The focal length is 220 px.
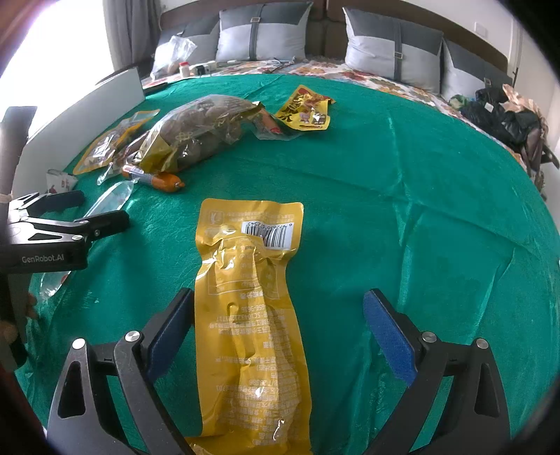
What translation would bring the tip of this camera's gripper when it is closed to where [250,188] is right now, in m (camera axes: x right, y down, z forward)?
(-0.023, -0.073, 0.043)

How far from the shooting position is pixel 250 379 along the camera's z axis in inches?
3.03

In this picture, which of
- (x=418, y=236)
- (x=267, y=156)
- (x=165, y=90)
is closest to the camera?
(x=418, y=236)

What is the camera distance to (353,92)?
1.145 feet

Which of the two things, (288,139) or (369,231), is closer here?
(369,231)

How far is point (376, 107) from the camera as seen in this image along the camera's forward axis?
0.298 m

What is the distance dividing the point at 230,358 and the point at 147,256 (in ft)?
0.315

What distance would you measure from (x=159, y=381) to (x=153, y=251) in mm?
90

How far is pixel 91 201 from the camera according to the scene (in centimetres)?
17.3

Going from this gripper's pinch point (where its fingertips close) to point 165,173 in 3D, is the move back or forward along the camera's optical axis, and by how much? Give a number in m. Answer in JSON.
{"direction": "forward", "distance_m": 0.039}

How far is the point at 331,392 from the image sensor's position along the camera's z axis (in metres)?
0.085

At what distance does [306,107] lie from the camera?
0.228m

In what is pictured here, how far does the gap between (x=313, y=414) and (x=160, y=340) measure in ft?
0.263

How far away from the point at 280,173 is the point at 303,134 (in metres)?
0.077

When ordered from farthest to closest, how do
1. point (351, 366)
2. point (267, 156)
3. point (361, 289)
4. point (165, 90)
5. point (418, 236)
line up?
point (165, 90)
point (267, 156)
point (418, 236)
point (361, 289)
point (351, 366)

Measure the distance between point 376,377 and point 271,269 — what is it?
84 millimetres

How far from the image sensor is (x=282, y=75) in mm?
423

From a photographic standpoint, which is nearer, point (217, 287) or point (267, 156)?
point (217, 287)

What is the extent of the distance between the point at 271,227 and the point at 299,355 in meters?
0.074

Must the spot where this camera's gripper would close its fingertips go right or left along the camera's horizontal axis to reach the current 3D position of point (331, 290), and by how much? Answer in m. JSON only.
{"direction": "right", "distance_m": 0.030}

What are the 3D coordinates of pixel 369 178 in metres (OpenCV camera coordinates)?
(0.083, -0.049, 0.179)

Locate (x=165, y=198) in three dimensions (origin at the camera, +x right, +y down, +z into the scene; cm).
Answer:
(-9.7, -2.9, 16.8)

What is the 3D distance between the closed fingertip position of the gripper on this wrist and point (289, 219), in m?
0.045

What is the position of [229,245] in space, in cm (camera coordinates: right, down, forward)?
(-2.6, 0.7, 11.4)

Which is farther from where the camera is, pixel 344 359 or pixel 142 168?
pixel 142 168

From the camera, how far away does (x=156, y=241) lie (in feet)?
0.467

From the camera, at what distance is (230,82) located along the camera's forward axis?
1.313 feet
